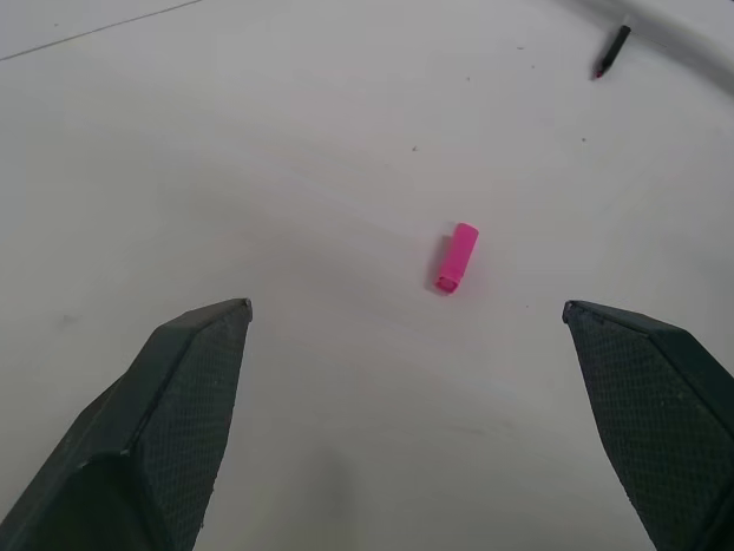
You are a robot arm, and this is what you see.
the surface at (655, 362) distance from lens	0.072 metres
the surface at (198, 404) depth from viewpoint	0.073 metres
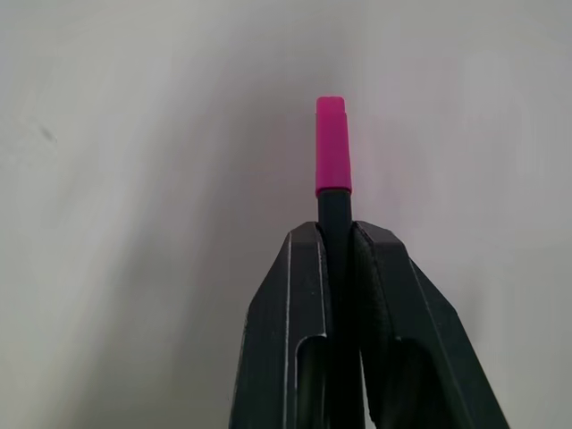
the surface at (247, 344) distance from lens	0.059 metres
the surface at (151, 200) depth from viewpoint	0.139 metres
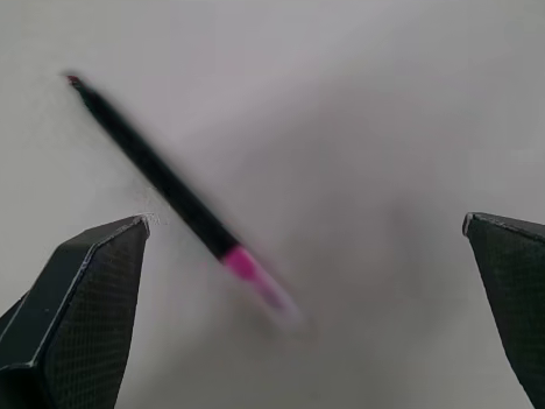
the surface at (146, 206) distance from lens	0.160 metres
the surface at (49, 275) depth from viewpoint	0.067 metres
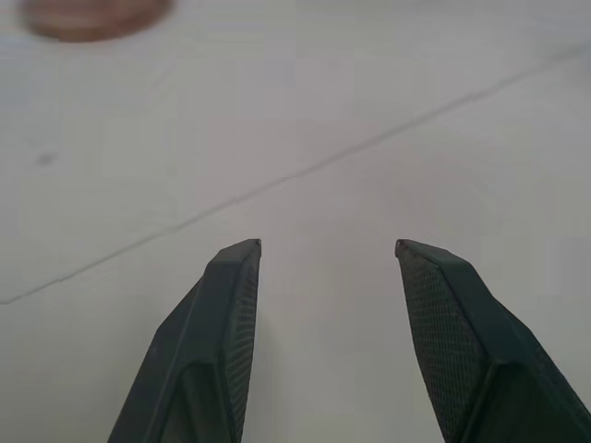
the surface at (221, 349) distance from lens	0.060 metres
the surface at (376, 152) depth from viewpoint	0.221 metres
